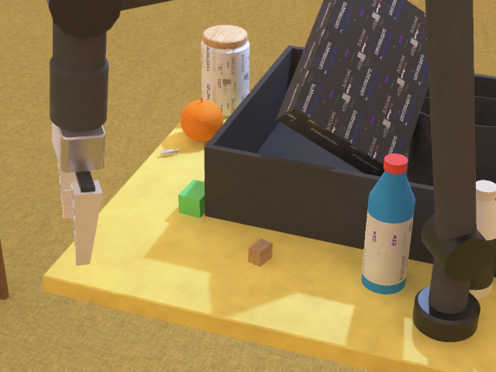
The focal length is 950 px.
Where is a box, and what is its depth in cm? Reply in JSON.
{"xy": [360, 80], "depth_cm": 138.3}
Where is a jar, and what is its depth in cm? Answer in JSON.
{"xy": [225, 67], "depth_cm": 166.7}
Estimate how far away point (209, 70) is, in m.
1.681
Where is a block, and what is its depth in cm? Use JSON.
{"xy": [192, 199], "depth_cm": 142.9}
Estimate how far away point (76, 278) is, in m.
1.310
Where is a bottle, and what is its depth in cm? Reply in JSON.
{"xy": [388, 229], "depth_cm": 123.2}
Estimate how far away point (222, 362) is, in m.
2.421
